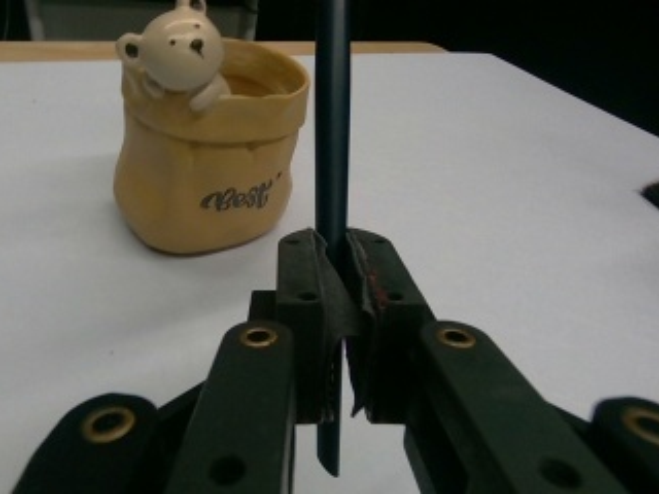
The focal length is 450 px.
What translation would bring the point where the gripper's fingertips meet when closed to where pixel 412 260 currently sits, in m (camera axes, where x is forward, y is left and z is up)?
(0.130, -0.045, 0.000)

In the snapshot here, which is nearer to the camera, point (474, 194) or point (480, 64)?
point (474, 194)

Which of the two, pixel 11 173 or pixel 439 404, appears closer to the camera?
pixel 439 404

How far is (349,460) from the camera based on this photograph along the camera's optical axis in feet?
0.493

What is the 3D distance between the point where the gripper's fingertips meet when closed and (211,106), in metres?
0.085

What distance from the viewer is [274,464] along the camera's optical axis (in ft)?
0.156

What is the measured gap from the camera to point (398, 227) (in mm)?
264

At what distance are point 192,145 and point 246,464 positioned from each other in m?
0.142

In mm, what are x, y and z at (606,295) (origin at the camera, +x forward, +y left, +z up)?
(265, -154, -27)

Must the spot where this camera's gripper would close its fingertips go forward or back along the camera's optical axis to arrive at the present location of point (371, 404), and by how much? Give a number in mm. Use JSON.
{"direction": "back", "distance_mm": 35}

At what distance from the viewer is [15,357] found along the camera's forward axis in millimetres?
144

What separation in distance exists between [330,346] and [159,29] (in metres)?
0.119

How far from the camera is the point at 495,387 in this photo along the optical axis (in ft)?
0.196

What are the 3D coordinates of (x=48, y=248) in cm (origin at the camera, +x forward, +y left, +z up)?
(18.4, 12.3, 0.0)

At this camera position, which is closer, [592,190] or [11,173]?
[11,173]

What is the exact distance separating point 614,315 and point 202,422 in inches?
10.30

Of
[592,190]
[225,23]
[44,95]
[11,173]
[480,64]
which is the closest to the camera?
[11,173]

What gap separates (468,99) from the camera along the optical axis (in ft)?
1.535

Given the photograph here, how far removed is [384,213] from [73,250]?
6.69 inches

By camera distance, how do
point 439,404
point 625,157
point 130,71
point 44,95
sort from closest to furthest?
point 439,404 → point 130,71 → point 44,95 → point 625,157

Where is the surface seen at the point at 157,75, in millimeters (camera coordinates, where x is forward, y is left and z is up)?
(143, 57, 57)

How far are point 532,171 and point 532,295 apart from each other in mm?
157

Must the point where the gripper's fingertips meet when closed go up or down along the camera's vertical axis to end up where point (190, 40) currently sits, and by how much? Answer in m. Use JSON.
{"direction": "up", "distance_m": 0.074}

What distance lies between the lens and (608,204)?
0.356 meters

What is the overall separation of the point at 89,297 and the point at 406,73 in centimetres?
41.9

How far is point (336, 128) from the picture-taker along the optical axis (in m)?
0.087

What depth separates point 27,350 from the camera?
0.147 m
